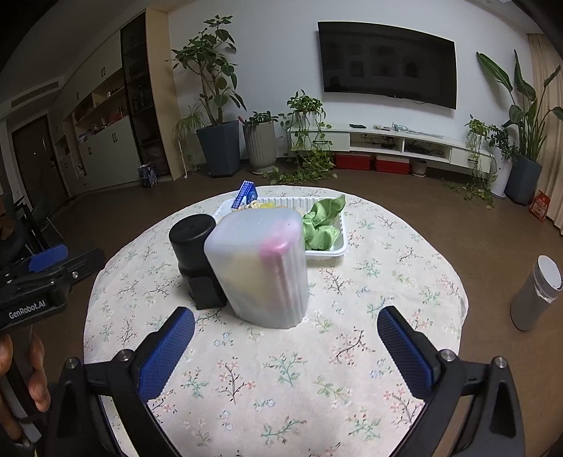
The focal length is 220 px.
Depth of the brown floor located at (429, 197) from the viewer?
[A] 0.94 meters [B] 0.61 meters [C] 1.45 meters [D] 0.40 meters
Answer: C
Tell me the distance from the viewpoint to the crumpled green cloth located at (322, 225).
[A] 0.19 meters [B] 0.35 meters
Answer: B
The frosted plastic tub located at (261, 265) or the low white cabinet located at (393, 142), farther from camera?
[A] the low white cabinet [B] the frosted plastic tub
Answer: A
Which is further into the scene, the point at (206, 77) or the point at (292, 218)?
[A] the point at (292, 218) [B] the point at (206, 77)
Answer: B
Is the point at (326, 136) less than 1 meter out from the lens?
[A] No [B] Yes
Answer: A
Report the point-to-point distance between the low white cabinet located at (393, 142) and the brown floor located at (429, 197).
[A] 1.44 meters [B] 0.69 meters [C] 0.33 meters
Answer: B
